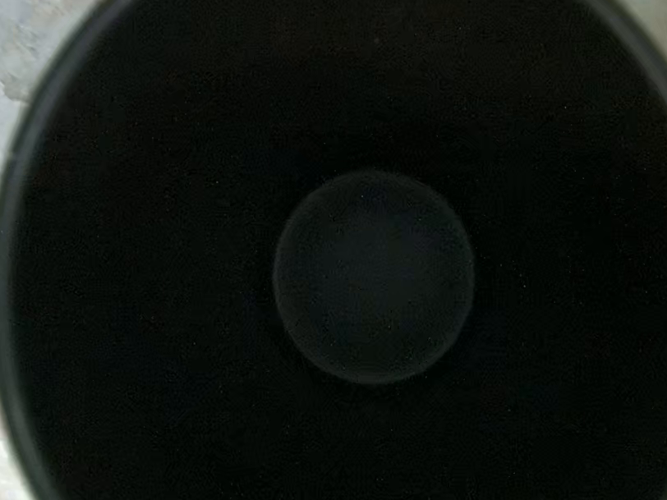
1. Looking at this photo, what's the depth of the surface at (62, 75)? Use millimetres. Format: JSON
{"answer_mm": 67}
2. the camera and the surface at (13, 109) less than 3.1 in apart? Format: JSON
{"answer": false}
